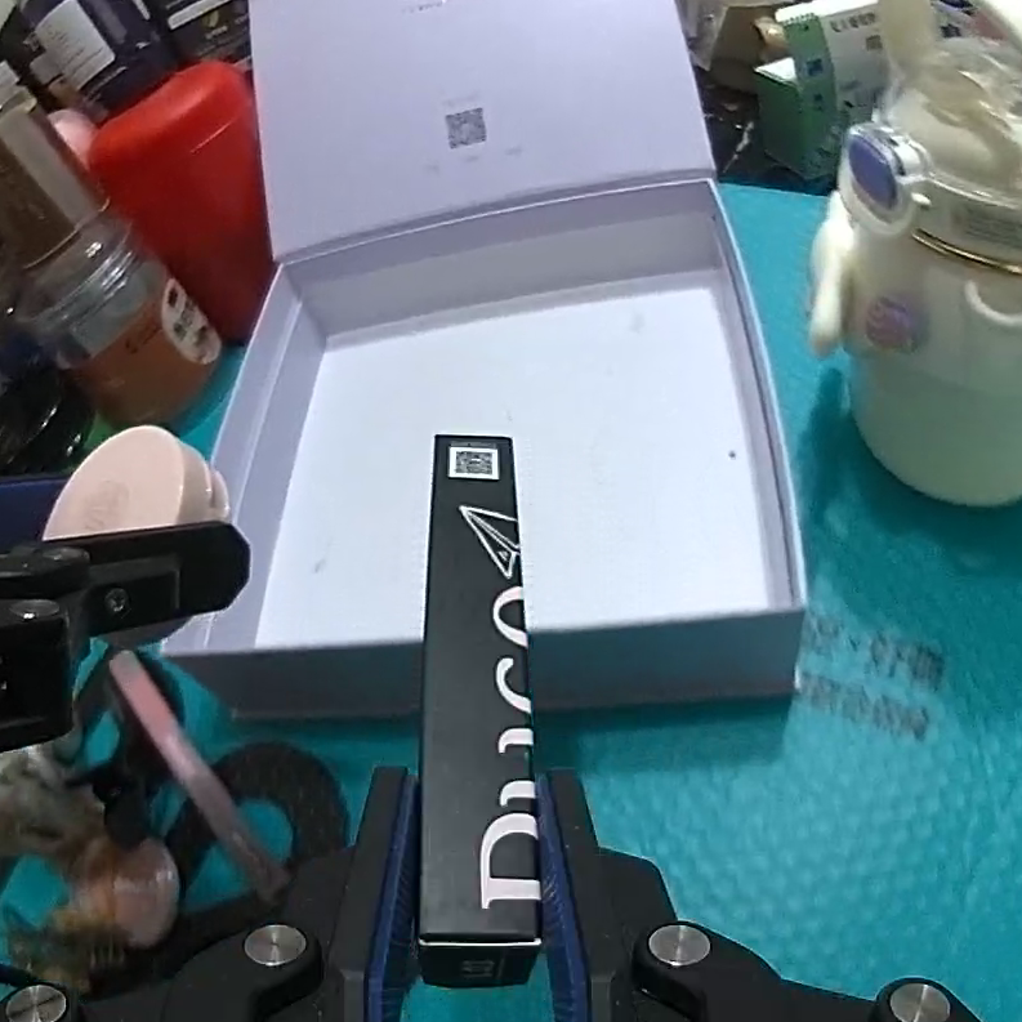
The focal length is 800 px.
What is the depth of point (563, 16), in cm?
31.1
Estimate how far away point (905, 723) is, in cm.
23.7
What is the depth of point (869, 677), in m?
0.25
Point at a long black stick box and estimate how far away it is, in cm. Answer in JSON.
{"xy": [481, 891], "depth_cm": 10.7}
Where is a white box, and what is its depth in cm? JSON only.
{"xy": [503, 245], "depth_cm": 36.2}
